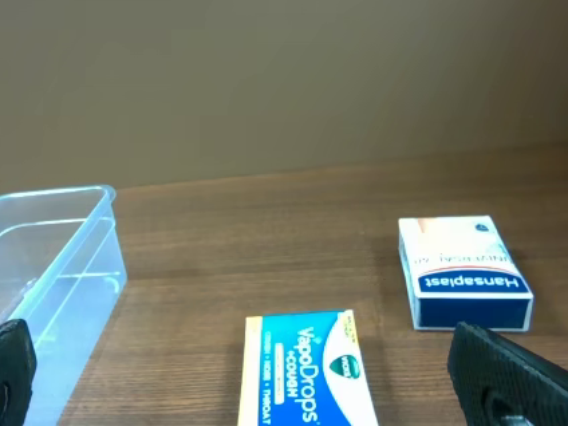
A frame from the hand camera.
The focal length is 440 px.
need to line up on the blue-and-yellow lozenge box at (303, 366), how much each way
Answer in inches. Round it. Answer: Right 1 inch; down 6 inches.
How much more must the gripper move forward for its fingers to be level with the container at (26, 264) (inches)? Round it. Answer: Roughly 12 inches.
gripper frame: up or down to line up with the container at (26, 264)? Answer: Go down.
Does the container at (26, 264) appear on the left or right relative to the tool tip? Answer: Left.
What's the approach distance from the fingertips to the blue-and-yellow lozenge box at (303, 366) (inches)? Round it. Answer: Roughly 5 inches.
